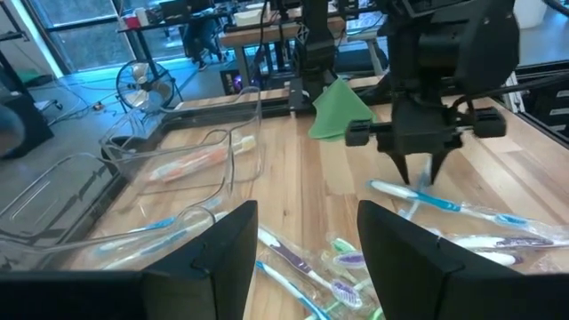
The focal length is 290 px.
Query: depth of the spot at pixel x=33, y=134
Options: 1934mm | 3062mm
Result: 3062mm
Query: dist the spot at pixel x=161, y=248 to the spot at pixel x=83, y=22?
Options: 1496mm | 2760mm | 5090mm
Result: 5090mm
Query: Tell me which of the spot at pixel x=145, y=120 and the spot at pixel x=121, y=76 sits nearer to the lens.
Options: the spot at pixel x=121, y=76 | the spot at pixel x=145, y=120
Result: the spot at pixel x=145, y=120
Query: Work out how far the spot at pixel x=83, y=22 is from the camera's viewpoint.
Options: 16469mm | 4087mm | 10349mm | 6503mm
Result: 4087mm
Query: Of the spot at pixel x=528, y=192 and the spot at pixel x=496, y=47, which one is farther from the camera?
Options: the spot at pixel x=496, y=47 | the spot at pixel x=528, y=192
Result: the spot at pixel x=528, y=192
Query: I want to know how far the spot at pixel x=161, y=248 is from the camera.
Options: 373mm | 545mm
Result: 373mm
